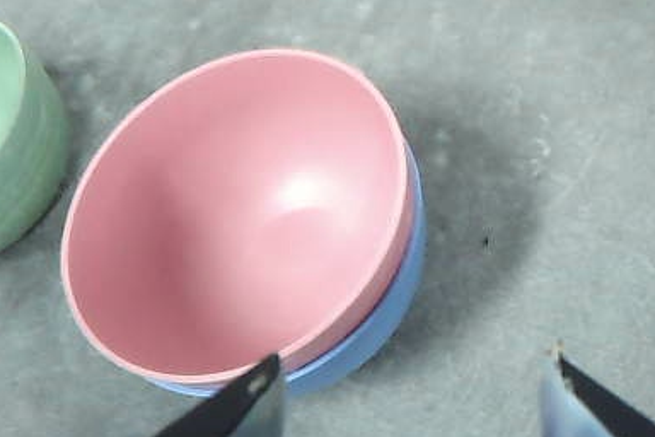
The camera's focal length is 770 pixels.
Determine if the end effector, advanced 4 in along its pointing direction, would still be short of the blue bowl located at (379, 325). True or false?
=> True
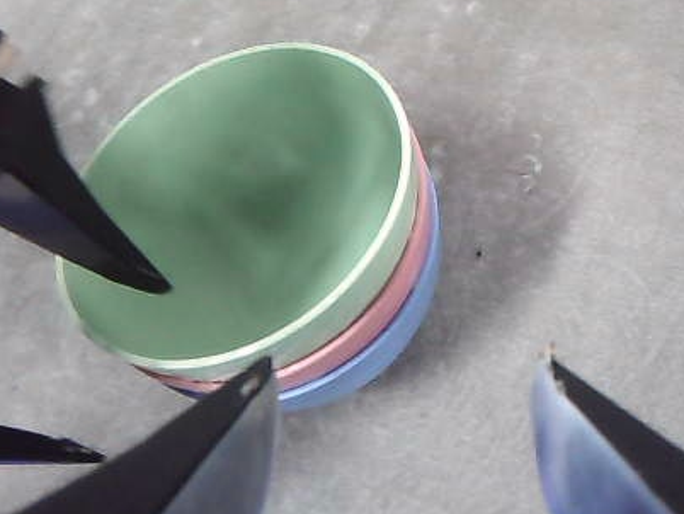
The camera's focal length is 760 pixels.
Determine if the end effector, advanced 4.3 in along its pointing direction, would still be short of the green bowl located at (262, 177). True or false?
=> True
